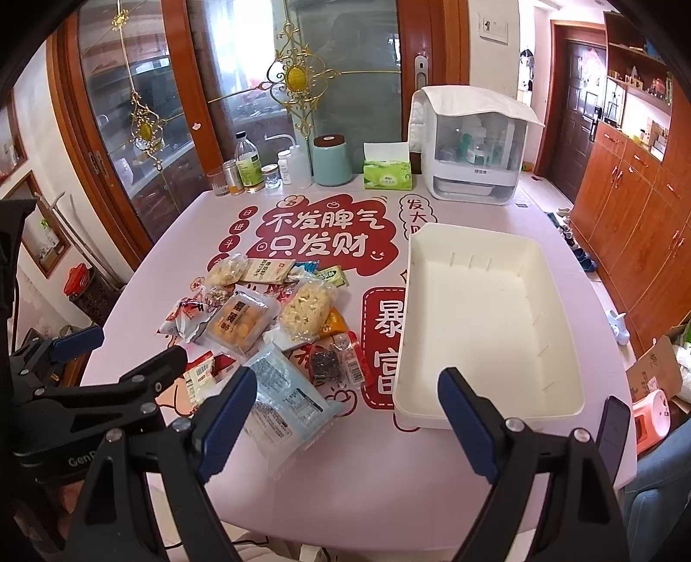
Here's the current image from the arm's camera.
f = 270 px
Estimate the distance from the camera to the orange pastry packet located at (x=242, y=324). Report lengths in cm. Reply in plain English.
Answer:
The depth of the orange pastry packet located at (x=242, y=324) is 38.1 cm.
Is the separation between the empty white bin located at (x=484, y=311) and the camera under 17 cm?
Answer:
No
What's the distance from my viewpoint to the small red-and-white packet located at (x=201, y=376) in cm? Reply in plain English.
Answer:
The small red-and-white packet located at (x=201, y=376) lies at roughly 35.4 cm from the camera.
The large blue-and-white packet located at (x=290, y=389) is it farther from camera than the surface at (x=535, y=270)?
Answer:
No
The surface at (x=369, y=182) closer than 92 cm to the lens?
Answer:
Yes
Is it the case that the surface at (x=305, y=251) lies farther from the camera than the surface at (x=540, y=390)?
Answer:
Yes
